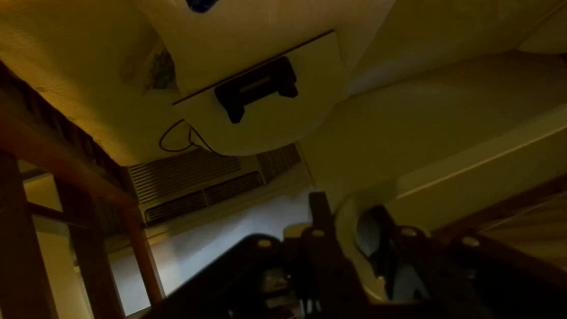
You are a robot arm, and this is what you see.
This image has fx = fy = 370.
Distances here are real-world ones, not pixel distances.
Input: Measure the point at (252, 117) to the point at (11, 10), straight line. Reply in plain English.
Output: About 41.5 centimetres apart.
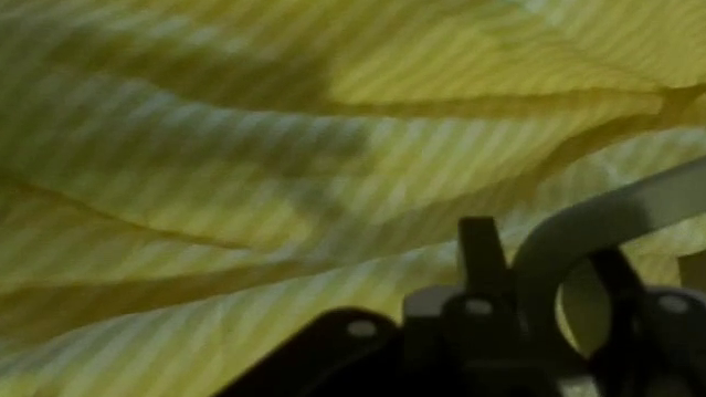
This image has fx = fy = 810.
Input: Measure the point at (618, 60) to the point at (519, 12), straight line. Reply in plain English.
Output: About 4.8 centimetres apart.
